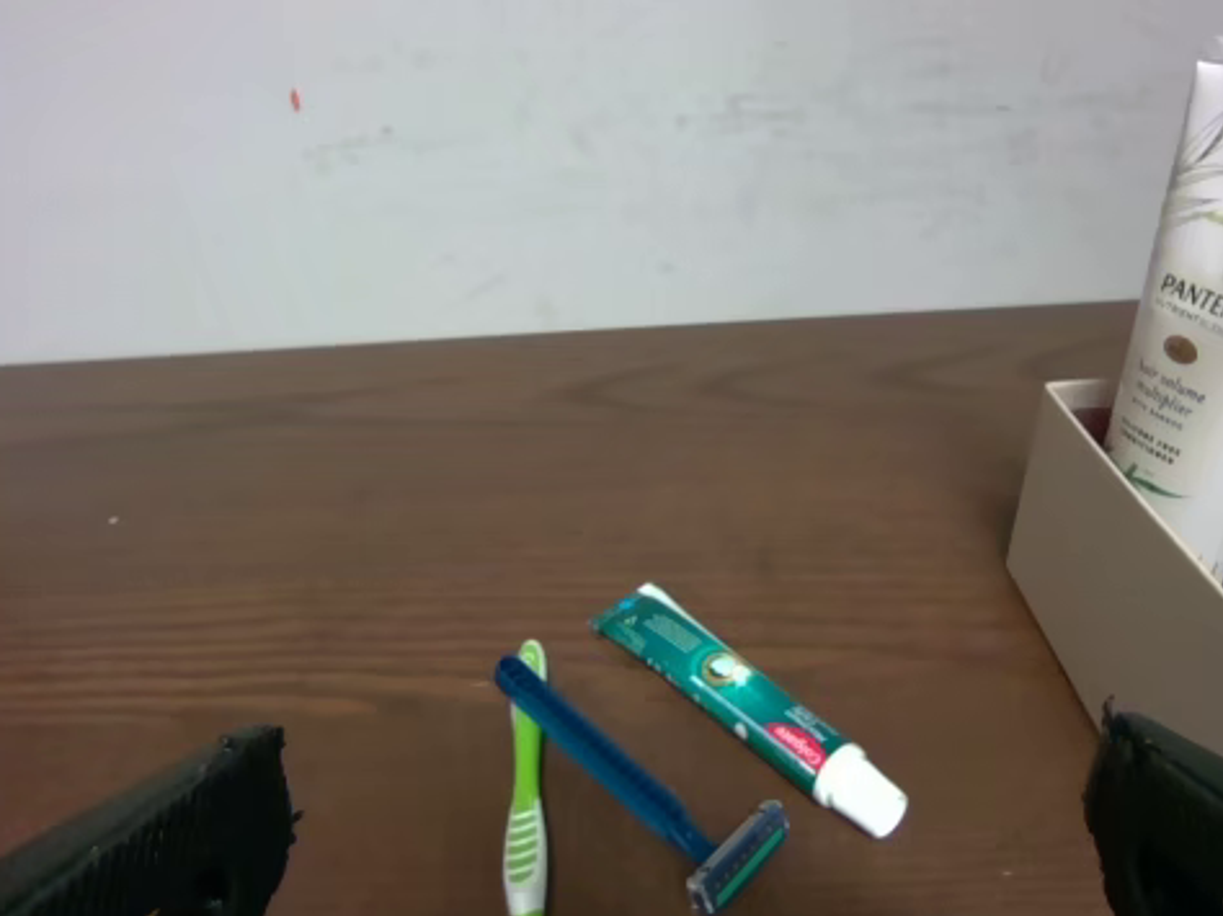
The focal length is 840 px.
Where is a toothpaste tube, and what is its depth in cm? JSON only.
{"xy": [651, 628], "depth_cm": 33.0}
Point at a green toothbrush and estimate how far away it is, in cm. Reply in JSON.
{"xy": [525, 829], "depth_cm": 25.5}
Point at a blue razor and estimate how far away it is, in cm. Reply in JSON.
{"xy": [726, 863], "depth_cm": 24.6}
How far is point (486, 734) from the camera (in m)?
0.31
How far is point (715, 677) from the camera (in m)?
0.30
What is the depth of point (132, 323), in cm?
59.3
